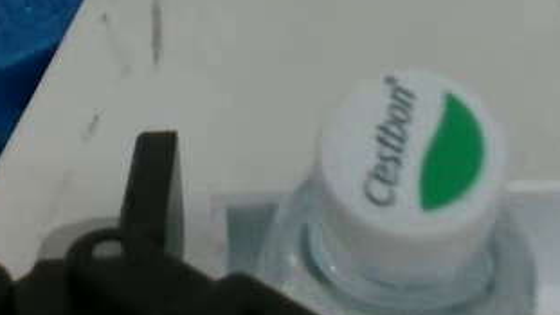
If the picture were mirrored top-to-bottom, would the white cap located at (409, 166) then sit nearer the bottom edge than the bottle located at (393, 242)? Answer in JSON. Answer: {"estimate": "yes"}
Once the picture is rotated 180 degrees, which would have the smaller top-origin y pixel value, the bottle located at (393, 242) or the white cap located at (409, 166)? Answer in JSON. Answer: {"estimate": "the bottle"}
